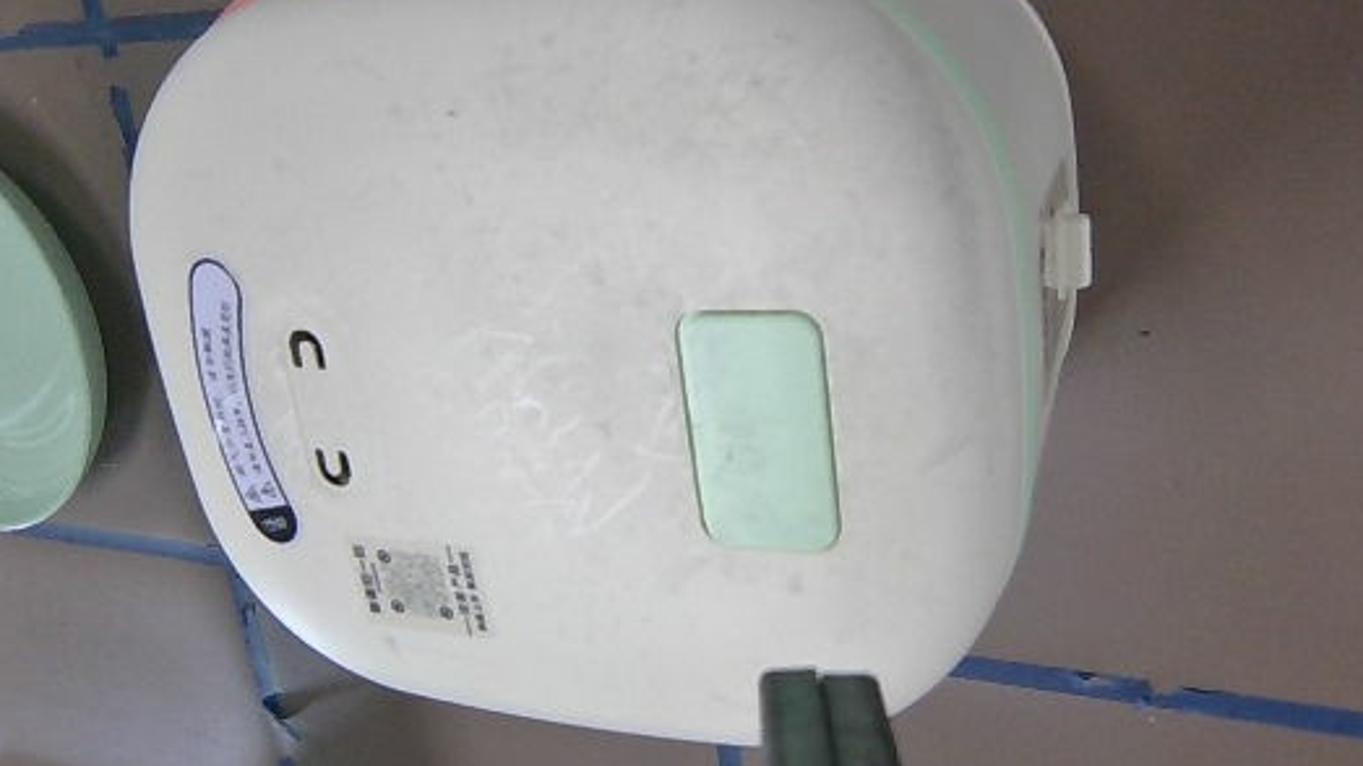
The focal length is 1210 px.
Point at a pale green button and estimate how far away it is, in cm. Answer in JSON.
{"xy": [757, 381], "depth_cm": 20.5}
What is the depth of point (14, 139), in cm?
51.0
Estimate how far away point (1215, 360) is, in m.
0.357
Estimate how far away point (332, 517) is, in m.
0.249
